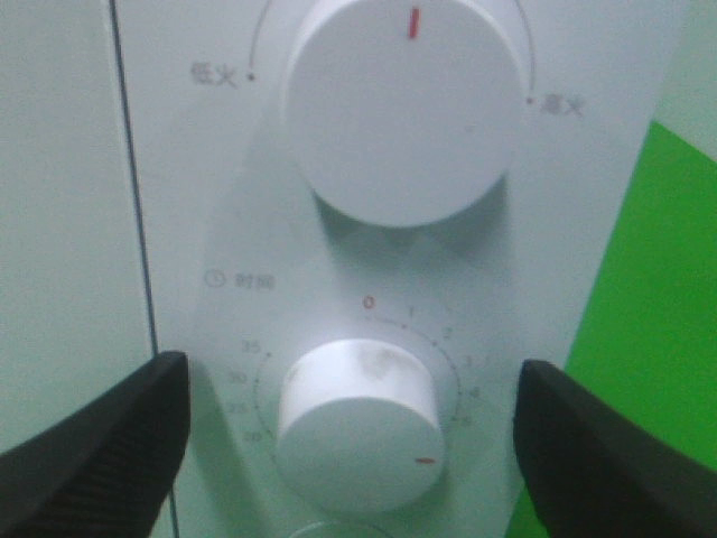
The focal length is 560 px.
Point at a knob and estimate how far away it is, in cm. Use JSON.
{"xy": [360, 437], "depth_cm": 11.4}
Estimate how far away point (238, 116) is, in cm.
9.7
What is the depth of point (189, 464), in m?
0.138
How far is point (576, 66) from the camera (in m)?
0.095
